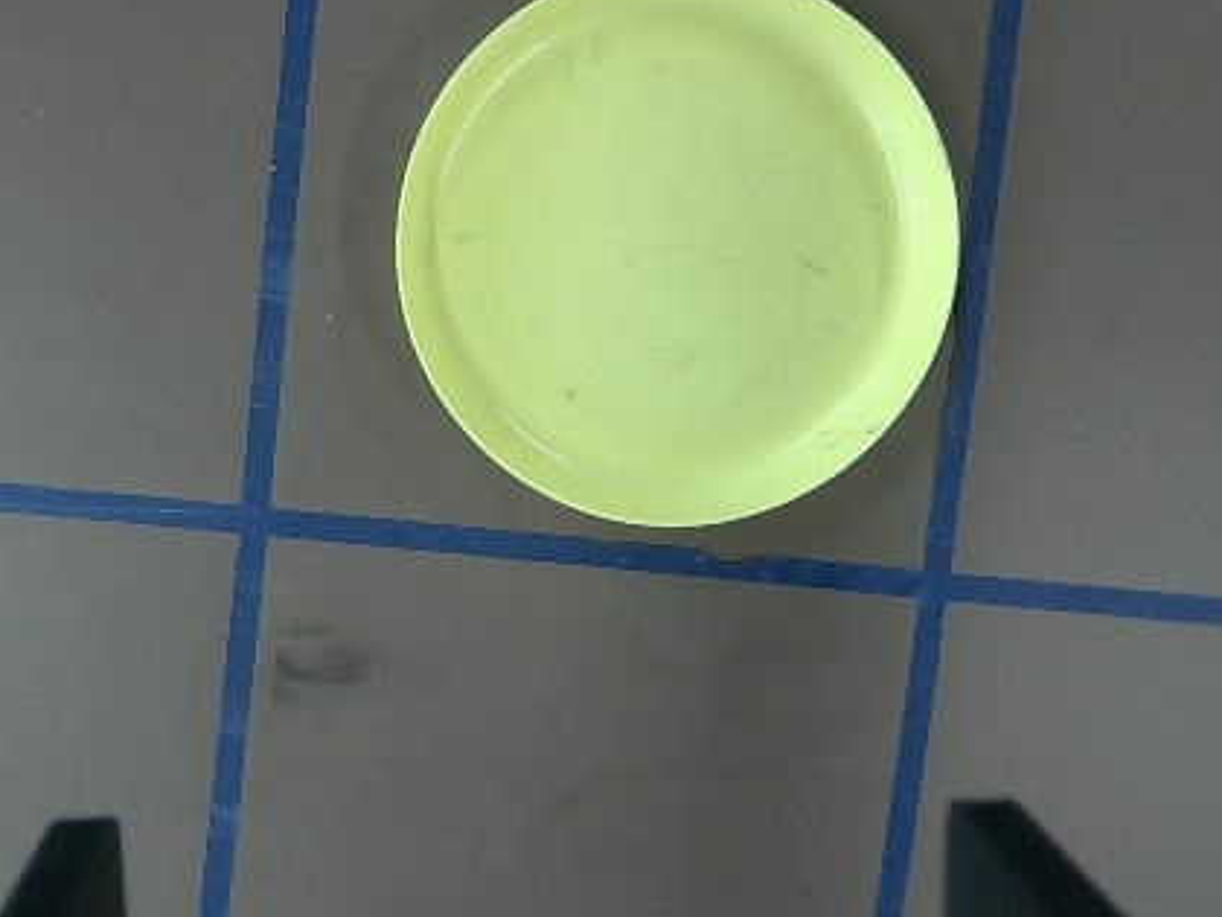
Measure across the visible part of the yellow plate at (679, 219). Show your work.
Physical size ≈ 18.5 cm
Edge pixels: (397, 243), (955, 243)
Size in the image = 955 - 397 = 558 px
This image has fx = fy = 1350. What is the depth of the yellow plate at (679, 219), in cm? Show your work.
Distance from the camera = focal length × physical size / size in the image = 1350 × 18.5 / 558 = 44.8 cm
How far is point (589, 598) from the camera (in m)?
0.467
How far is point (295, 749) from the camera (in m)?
0.469
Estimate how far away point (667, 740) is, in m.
0.472
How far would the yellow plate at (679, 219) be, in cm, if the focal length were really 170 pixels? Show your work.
Distance from the camera = focal length × physical size / size in the image = 170 × 18.5 / 558 = 5.6 cm
